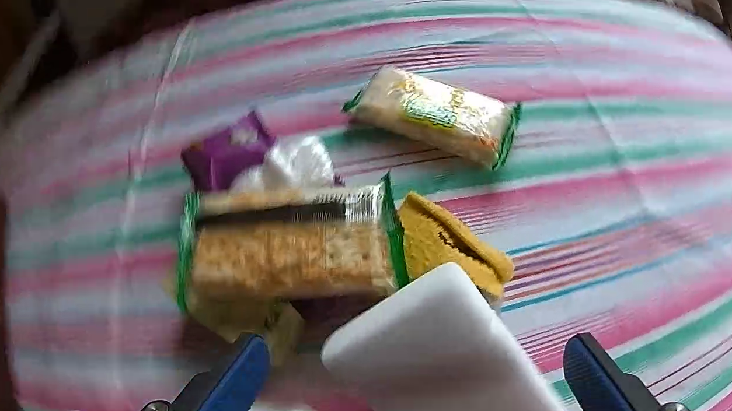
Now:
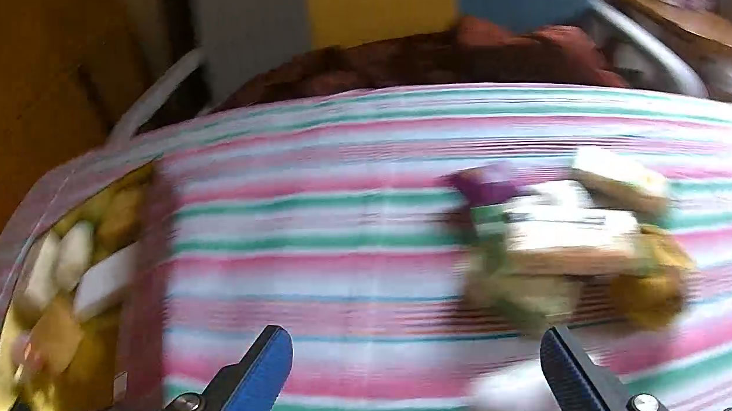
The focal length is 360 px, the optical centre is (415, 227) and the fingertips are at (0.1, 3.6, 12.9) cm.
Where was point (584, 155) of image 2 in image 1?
[375, 81]
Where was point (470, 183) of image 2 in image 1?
[197, 159]
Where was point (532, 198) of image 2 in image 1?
[260, 171]
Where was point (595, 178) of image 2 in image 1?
[384, 115]
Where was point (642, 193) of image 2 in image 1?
[456, 132]
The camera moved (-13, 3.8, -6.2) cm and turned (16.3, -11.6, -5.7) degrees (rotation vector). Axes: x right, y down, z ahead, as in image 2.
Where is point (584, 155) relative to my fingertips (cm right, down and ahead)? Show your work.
Same point in image 1: (375, 81)
Lens distortion: too large to triangulate
Estimated depth ≈ 30.5 cm
Right of the camera ≈ 15.9 cm
Down from the camera ≈ -6.8 cm
From the fingertips = (right, down, depth) − fingertips = (15.9, -6.8, 30.5) − (0.1, 3.6, 12.9) = (15.8, -10.4, 17.6) cm
Between the fingers? no
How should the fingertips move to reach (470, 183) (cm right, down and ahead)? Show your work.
Same point in image 1: (197, 159)
Lens distortion: too large to triangulate
Estimated depth ≈ 27.5 cm
Right of the camera = (x − centre x) × depth ÷ focal length = (470 − 415) × 27.5 ÷ 360 = 4.2 cm
Down from the camera = (y − centre y) × depth ÷ focal length = (183 − 227) × 27.5 ÷ 360 = -3.4 cm
From the fingertips = (right, down, depth) − fingertips = (4.2, -3.4, 27.5) − (0.1, 3.6, 12.9) = (4.1, -7.0, 14.6) cm
Between the fingers? no
